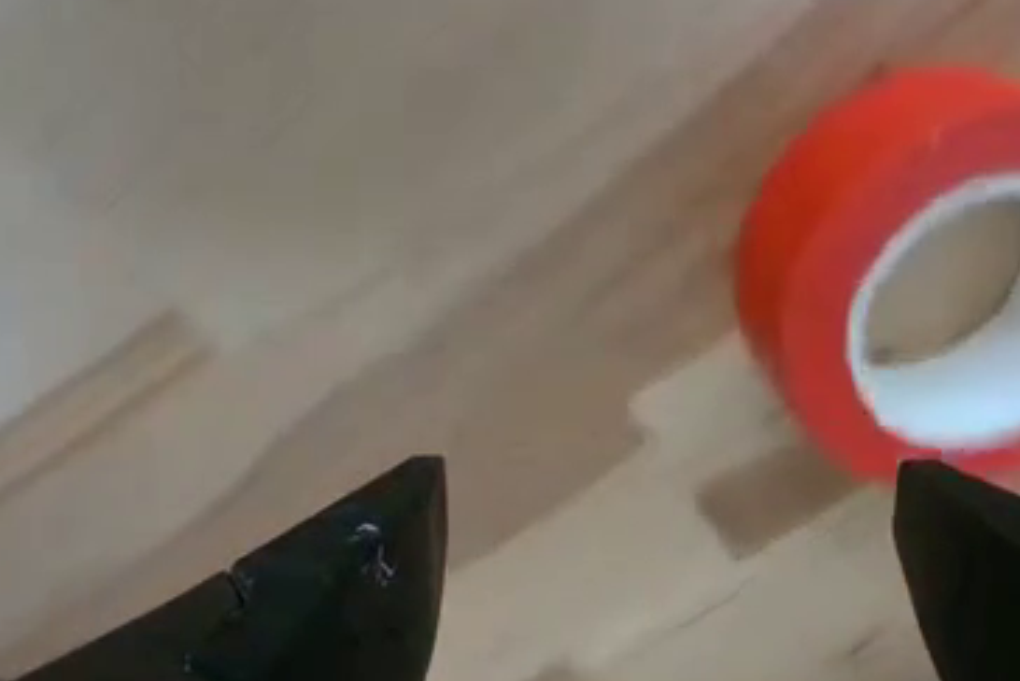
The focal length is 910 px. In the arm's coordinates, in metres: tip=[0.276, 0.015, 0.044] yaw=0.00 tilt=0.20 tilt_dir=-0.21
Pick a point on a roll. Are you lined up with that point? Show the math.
Roll: pixel (968, 270)
Where the gripper would land: (587, 346)
Error right in the image ~ 0.070 m
Error up in the image ~ 0.012 m
Image right, in the arm's axes = (cos(yaw), sin(yaw)) = (cos(0.00), sin(0.00)) = (1.000, 0.000)
Image up, in the arm's axes = (-sin(yaw), cos(yaw)) = (0.000, 1.000)
Move = error right * image right + error up * image up = 0.070 * (1.000, 0.000) + 0.012 * (0.000, 1.000) = (0.070, 0.012) m
New position = tip + move = (0.276, 0.015) + (0.070, 0.012) = (0.346, 0.027) m
Length of the move = sqrt(0.070**2 + 0.012**2) = 0.071 m
Lined up (within 0.02 m)? 0.071 >= 0.02, so no
